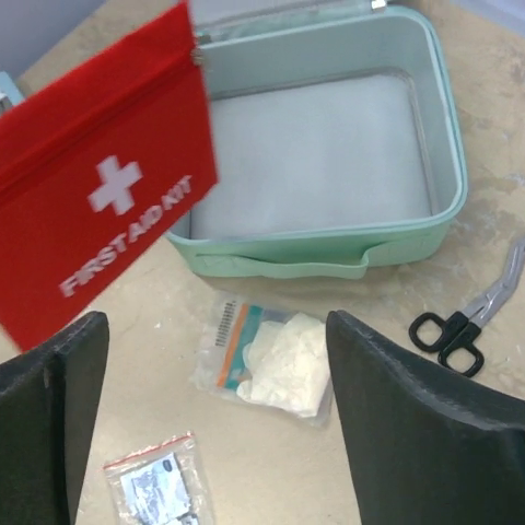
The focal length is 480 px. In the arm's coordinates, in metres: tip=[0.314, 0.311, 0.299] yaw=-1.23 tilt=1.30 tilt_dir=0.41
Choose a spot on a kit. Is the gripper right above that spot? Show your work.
Kit: pixel (276, 261)
Going straight down, the gripper lands at: (296, 412)
Offset right in the picture: about -0.007 m
Offset up in the picture: about 0.121 m
Picture right, in the arm's axes = (cos(yaw), sin(yaw)) = (cos(-1.23), sin(-1.23)) = (0.334, -0.942)
Picture up, in the arm's axes = (-sin(yaw), cos(yaw)) = (0.942, 0.334)
Move = offset right * picture right + offset up * picture up = -0.007 * (0.334, -0.942) + 0.121 * (0.942, 0.334) = (0.112, 0.047) m
Goal = tip + move = (0.314, 0.311) + (0.112, 0.047) = (0.426, 0.358) m
Length of the move = sqrt(0.112^2 + 0.047^2) = 0.121 m
Lined up (within 0.02 m)? 0.121 >= 0.02, so no
